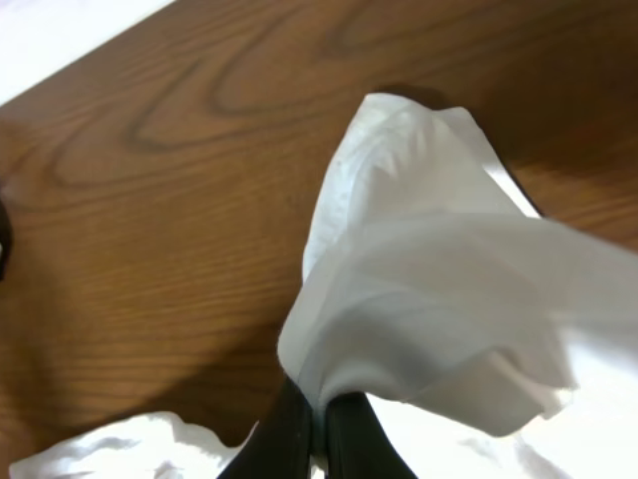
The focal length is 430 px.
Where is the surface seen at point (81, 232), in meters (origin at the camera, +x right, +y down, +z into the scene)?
(-0.225, -0.007, 0.409)

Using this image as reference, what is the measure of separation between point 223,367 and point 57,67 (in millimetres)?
347

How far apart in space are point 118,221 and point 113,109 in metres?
0.106

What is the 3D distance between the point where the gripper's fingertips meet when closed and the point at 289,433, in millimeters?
32

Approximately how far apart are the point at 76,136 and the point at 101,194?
71mm

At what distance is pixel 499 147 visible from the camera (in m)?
0.262

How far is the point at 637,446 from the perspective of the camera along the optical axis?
0.217m

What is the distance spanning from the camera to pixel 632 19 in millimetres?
237

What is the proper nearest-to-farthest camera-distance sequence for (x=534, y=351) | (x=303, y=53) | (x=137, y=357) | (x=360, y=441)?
(x=360, y=441) < (x=534, y=351) < (x=303, y=53) < (x=137, y=357)

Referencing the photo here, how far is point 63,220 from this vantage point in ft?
1.379

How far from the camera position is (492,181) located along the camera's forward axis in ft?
0.844

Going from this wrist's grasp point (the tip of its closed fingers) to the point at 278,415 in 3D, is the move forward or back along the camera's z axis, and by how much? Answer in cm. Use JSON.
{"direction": "back", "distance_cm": 2.5}

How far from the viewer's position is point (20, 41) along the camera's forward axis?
0.387 meters

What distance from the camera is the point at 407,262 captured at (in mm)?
233

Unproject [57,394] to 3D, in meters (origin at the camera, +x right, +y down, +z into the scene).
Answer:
(-0.247, 0.147, 0.407)

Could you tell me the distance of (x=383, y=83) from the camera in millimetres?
295

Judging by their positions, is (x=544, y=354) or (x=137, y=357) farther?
(x=137, y=357)

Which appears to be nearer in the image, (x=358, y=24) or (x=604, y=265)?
(x=604, y=265)

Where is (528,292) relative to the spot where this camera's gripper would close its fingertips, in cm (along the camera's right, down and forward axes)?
(11.6, -0.5, 14.3)

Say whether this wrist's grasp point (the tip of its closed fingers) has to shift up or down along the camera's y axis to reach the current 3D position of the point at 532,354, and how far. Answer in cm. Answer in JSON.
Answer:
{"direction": "down", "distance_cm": 2.7}

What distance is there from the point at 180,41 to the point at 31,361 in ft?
1.113

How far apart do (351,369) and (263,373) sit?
245 mm

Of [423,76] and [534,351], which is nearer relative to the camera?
[534,351]

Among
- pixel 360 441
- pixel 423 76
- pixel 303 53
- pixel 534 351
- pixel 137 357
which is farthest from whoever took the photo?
pixel 137 357

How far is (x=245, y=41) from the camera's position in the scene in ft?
1.131

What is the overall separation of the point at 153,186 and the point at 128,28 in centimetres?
15.6

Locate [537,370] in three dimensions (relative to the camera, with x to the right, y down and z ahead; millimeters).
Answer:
(117, 70, 230)
